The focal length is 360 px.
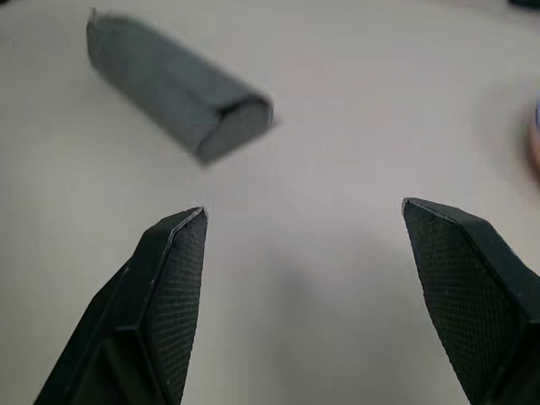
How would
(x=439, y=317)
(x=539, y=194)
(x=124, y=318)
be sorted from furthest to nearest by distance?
(x=539, y=194), (x=439, y=317), (x=124, y=318)

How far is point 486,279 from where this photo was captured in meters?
0.064

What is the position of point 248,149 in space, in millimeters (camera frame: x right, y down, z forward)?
(-15, -36, 244)

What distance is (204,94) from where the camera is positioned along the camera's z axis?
8.78 inches

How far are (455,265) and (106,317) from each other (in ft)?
0.220

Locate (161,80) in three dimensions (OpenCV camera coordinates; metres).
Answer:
(-0.071, -0.081, 0.236)

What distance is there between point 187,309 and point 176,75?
198mm

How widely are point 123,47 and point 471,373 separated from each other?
0.282 meters

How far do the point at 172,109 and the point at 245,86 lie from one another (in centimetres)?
5.0

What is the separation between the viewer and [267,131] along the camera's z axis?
25.9 cm

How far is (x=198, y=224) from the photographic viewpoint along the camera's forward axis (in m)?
0.095

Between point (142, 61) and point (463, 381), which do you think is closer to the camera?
point (463, 381)

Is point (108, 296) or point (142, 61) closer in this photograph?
point (108, 296)

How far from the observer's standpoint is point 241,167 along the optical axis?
23.2 centimetres

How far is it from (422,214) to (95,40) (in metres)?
0.278

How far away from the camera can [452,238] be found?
0.076 meters

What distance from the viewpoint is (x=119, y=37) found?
26.7 centimetres

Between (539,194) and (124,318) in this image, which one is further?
(539,194)

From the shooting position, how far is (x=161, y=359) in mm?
65

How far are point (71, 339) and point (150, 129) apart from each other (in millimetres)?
216

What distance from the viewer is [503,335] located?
6.1 cm

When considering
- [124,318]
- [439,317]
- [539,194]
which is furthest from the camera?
[539,194]

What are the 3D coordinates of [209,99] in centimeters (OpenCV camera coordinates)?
(-3.7, -6.3, 21.9)
